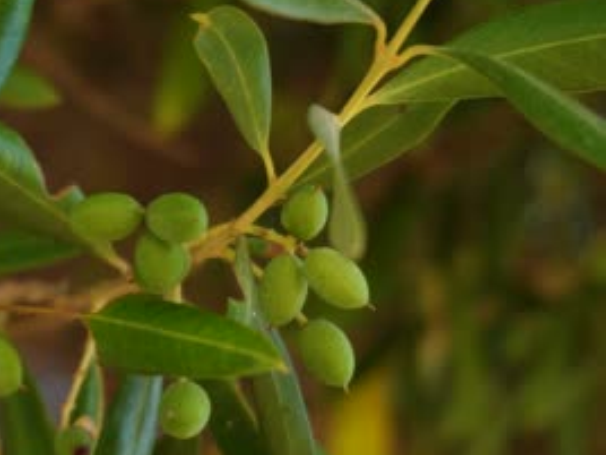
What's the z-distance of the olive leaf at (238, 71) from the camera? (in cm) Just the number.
43.1

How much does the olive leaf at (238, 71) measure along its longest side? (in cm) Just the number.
3.0

